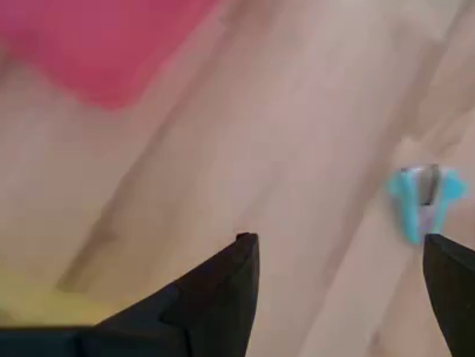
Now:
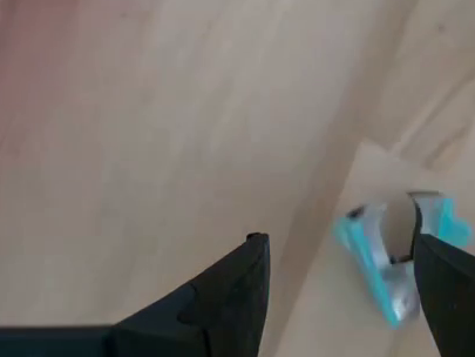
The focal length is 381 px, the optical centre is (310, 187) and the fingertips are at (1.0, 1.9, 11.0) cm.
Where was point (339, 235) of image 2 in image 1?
[389, 187]
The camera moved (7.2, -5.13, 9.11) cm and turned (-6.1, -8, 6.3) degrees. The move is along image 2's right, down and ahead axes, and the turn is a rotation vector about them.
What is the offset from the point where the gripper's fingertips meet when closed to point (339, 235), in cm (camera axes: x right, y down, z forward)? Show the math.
Same point in image 1: (389, 187)
Lens distortion: small
Without the rotation = (389, 187) rotated by (6.1, 8, -6.3) degrees = (444, 133)
Shift in x = 444 - 339 = 105 px
Pixels from centre = 444 - 310 = 134 px
Depth = (focal length * move right - pixels from centre * move ahead) / shift = (381 * 7.2 - 134 * 9.11) / 105 = (2743.2 - 1220.74) / 105 = 1522.46 / 105 = 14.5 cm
Right of the camera = (x - centre x) * depth / focal length = (339 - 310) * 14.5 / 381 = 1.1 cm
Down from the camera = (y - centre y) * depth / focal length = (235 - 187) * 14.5 / 381 = 1.8 cm
Offset = (right, down, depth) - fingertips = (1.1, 1.8, 14.5) - (1.0, 1.9, 11.0) = (0.1, -0.1, 3.5) cm
Between the fingers? no
